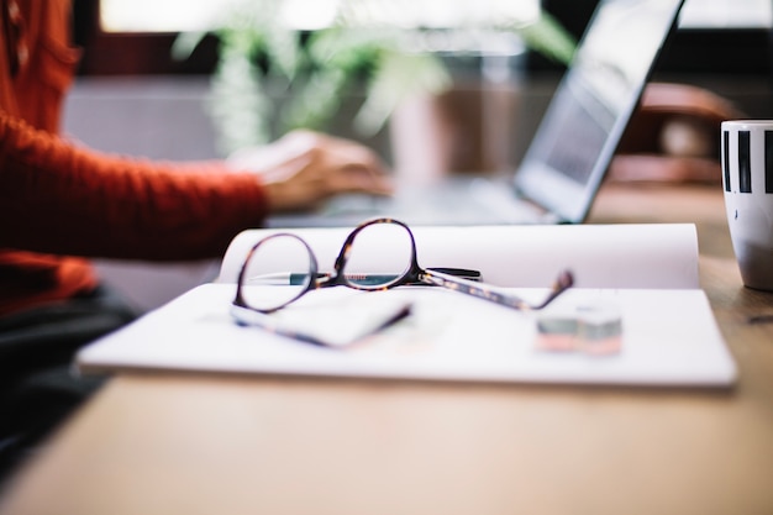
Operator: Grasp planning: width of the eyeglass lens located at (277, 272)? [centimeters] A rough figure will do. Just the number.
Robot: 4
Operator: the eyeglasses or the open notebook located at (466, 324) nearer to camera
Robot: open notebook
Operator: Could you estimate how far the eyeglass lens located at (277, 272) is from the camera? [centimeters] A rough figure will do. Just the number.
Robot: 64
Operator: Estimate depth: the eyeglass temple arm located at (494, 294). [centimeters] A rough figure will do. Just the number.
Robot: 57
